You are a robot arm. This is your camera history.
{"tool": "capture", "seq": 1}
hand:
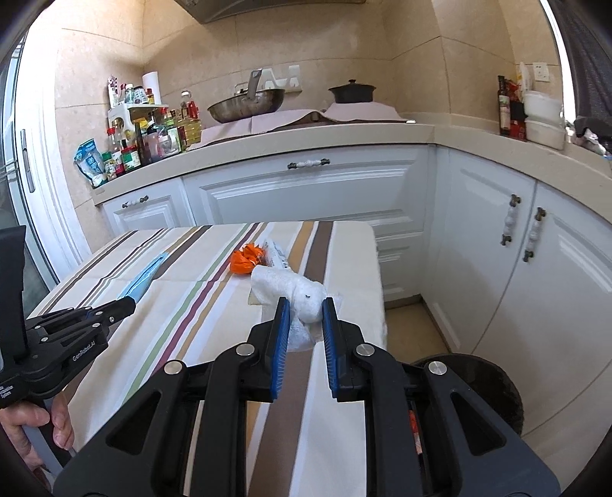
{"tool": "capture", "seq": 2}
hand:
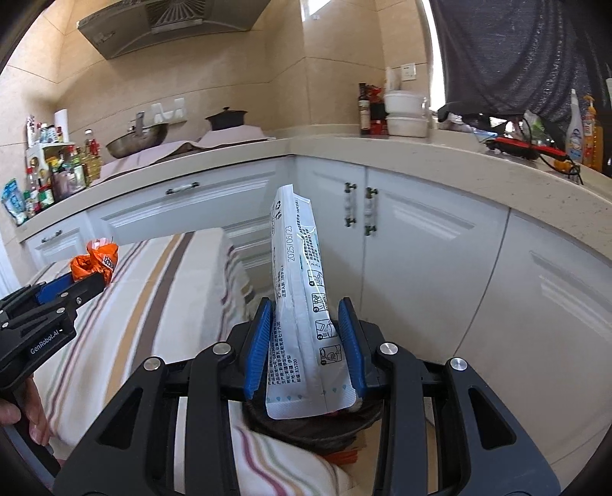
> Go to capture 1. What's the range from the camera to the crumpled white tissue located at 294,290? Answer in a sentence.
I'd estimate 130 mm.
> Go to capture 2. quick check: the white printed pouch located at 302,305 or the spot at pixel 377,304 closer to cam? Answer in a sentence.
The white printed pouch located at 302,305 sits closer.
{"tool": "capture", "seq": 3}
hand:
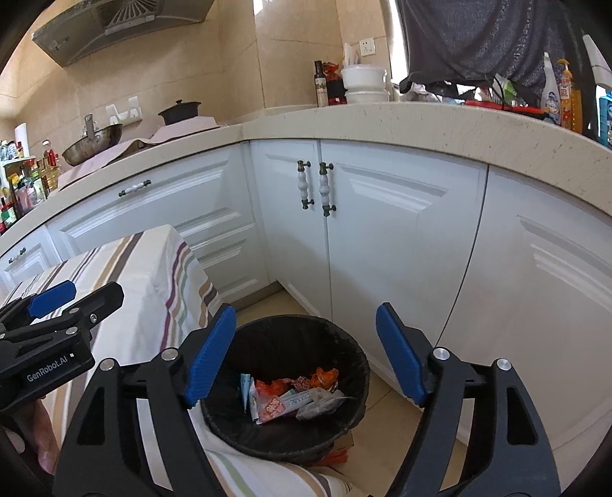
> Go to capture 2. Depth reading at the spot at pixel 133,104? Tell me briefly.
Roughly 831 mm from the viewpoint.
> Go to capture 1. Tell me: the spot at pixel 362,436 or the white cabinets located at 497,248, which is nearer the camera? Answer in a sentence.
It's the spot at pixel 362,436.
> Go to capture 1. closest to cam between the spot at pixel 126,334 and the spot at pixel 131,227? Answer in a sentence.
The spot at pixel 126,334 sits closer.
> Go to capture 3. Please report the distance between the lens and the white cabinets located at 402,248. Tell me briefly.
385 mm from the camera.
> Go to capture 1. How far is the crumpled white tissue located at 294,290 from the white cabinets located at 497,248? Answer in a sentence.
I get 556 mm.
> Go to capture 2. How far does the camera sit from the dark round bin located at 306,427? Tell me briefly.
331 mm, roughly.
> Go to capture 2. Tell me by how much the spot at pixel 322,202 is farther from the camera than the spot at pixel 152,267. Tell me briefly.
Just about 361 mm.
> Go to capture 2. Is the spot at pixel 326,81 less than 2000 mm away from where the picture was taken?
Yes
